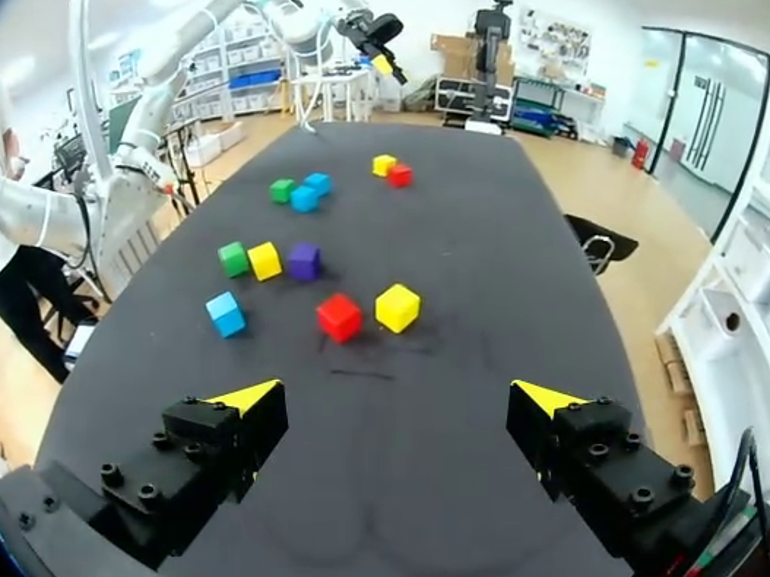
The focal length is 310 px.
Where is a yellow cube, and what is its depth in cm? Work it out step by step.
Pixel: (396, 306)
Endpoints: (385, 324), (409, 289)
Apparent size = sqrt((409 - 385)^2 + (324 - 289)^2) = 42 px
Actual size: about 4.2 cm
Distance from the camera = focal length * actual size / apparent size = 310 * 4.2 / 42 = 31.0 cm
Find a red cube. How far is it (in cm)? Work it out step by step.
Pixel: (338, 316)
Endpoints: (325, 303), (355, 332)
Apparent size = sqrt((355 - 325)^2 + (332 - 303)^2) = 42 px
Actual size: about 4.1 cm
Distance from the camera = focal length * actual size / apparent size = 310 * 4.1 / 42 = 30.3 cm
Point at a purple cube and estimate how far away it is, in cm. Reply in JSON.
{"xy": [306, 254], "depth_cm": 34.1}
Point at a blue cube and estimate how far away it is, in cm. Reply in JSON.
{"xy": [225, 313], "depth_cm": 27.0}
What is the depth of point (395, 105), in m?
3.85
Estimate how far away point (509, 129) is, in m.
3.61
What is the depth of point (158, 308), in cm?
30.0
